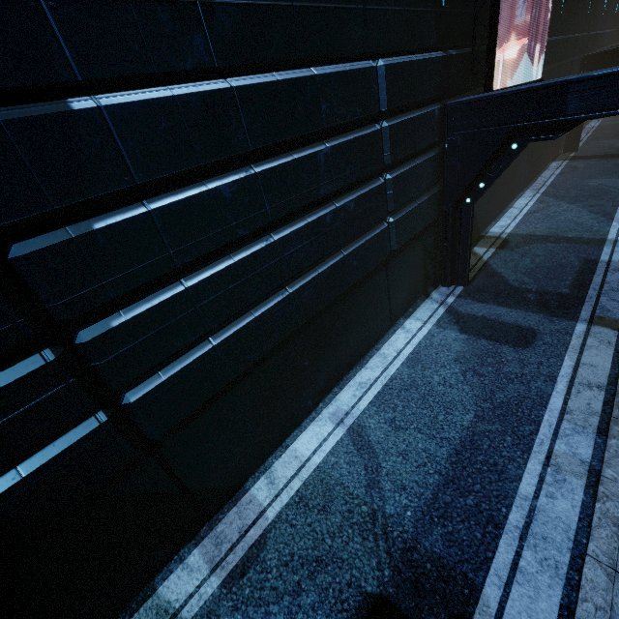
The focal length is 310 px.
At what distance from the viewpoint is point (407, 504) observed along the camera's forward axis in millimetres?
4863

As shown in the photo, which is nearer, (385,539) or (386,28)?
(385,539)

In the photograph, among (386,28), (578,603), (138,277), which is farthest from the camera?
(386,28)

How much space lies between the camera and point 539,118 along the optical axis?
6.33 metres

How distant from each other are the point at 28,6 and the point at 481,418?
7827mm

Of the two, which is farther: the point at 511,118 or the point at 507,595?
the point at 511,118

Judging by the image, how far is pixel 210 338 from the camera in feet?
14.0

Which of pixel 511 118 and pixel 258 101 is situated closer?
pixel 258 101

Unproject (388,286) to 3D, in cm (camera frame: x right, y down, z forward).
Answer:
(202, -58, 791)

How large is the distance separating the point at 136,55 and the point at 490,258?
1098cm

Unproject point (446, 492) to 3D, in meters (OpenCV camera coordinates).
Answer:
(2.16, 2.89, 4.89)

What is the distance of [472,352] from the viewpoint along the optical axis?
23.7 ft

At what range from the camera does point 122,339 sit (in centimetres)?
339

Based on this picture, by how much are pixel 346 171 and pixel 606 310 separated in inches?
285

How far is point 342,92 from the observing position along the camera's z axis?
16.0ft

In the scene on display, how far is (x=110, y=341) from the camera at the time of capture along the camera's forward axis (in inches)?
130

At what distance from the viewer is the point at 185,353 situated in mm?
4086

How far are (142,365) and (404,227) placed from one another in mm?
6169

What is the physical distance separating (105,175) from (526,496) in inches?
268

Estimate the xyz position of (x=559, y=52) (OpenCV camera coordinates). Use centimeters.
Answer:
(1098, -1128, 1359)

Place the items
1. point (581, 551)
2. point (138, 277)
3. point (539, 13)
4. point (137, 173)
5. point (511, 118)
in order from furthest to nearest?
point (539, 13)
point (511, 118)
point (581, 551)
point (138, 277)
point (137, 173)

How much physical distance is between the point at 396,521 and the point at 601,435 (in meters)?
3.73

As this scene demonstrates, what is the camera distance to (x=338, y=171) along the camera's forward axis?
17.2ft
